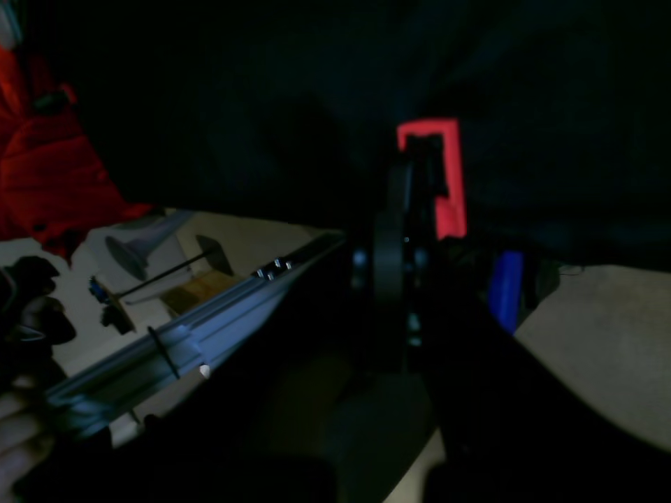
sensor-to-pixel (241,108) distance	27.4 cm
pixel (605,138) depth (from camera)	11.2 cm
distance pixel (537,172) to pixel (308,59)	13.5 cm
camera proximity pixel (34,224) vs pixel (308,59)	pixel (308,59)
